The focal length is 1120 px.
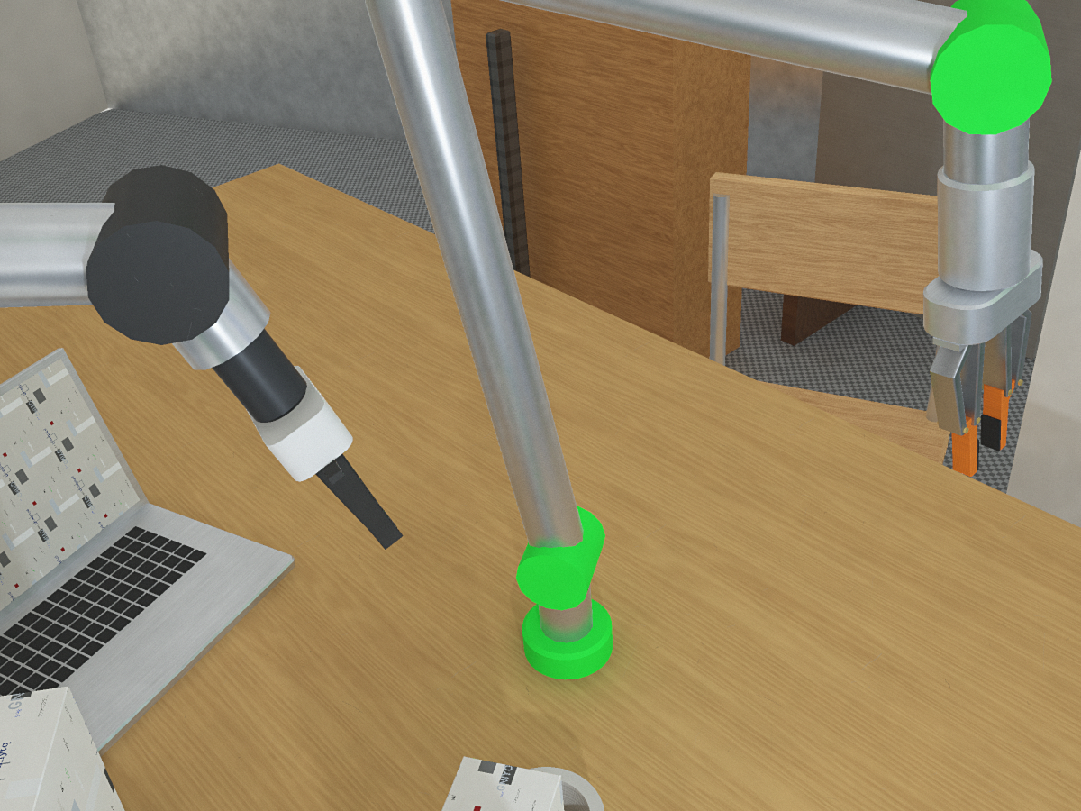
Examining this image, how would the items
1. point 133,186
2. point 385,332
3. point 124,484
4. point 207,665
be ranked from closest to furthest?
1. point 133,186
2. point 207,665
3. point 124,484
4. point 385,332

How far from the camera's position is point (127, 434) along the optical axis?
4.827ft

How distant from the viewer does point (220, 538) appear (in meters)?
1.266

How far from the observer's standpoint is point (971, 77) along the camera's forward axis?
66.2 cm

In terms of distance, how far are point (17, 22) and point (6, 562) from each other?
3977mm

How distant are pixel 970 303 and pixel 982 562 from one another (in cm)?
51.6

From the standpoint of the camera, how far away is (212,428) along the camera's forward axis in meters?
1.470

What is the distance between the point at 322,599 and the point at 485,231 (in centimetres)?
51.9

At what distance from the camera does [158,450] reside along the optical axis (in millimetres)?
1438

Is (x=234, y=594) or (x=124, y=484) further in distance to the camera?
(x=124, y=484)

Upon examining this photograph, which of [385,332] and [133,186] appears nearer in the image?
[133,186]

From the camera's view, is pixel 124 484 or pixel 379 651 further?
pixel 124 484

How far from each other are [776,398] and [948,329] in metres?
0.683

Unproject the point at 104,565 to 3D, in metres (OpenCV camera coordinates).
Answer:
(-0.485, 0.178, 1.241)

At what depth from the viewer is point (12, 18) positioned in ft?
14.507

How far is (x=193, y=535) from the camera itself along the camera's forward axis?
1273mm

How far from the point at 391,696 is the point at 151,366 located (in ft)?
2.492

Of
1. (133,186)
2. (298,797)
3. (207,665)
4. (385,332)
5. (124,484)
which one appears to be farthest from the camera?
(385,332)

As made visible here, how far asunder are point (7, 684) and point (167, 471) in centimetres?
35.7

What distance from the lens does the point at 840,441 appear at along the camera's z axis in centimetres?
135.4

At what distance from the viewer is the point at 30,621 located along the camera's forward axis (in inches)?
46.21

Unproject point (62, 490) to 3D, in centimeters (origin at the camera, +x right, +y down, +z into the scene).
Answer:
(-53.0, 9.4, 123.8)

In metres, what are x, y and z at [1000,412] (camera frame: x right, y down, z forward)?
(0.347, 0.005, 0.841)
